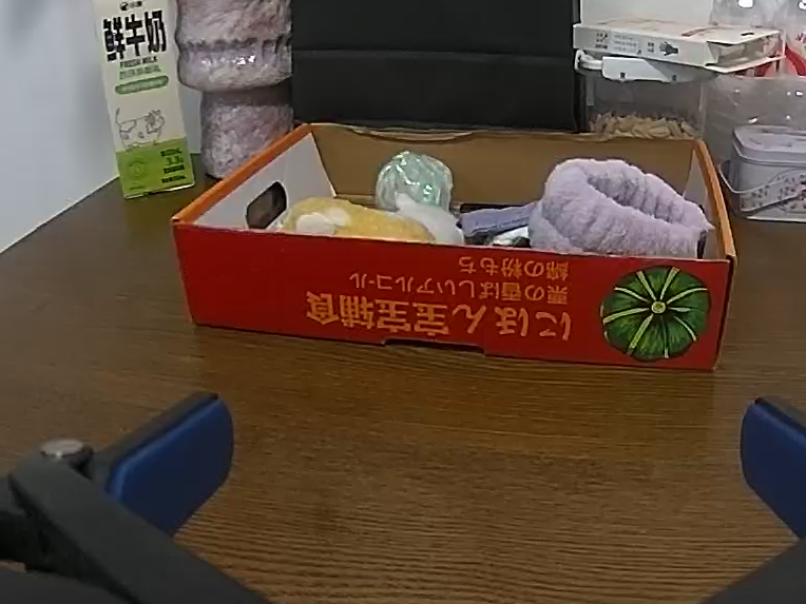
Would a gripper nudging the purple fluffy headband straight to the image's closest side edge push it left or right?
Right
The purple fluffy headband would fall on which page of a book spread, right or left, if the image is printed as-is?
Right
